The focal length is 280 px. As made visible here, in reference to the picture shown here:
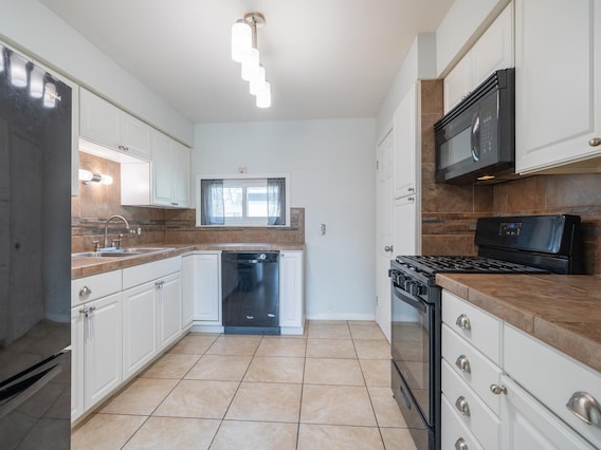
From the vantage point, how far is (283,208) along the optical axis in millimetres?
3574

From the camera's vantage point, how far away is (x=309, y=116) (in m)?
3.43

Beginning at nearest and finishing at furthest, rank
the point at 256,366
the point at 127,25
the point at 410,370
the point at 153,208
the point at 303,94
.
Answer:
the point at 410,370 → the point at 127,25 → the point at 256,366 → the point at 303,94 → the point at 153,208

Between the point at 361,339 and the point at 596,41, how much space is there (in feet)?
8.75

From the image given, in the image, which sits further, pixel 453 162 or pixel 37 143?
pixel 453 162

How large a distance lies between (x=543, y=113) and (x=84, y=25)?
102 inches

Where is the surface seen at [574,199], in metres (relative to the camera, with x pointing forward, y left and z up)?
(1.35, -1.28, 0.12)

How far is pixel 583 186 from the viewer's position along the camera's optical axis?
1.30 m

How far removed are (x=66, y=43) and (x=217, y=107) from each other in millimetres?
1483

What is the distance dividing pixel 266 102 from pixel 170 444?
224 cm

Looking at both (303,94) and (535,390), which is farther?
(303,94)

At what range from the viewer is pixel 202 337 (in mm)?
2948

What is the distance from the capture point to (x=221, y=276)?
301 centimetres

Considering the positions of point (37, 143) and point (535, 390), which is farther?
point (37, 143)

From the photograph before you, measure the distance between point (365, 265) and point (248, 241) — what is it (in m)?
1.50

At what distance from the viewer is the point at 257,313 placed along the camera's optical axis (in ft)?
9.85

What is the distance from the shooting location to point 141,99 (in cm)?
254

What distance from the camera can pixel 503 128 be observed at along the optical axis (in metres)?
1.30

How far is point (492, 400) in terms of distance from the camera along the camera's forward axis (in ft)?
2.98

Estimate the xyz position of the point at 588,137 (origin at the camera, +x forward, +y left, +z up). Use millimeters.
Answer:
(930, -927, 281)

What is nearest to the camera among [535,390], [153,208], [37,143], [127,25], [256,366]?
[535,390]

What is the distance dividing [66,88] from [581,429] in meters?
1.88

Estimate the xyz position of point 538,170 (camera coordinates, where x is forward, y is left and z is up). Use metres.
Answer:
(1.20, -0.99, 0.23)
